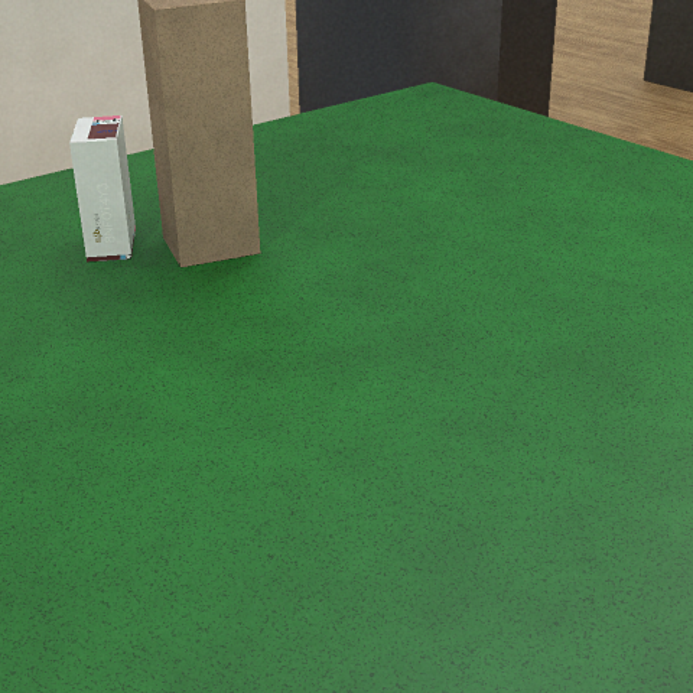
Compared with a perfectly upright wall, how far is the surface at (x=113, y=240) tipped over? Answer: 0 deg
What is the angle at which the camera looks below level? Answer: 29 deg
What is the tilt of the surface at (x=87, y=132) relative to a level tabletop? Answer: 0 deg
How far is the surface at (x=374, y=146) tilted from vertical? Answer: 90 deg
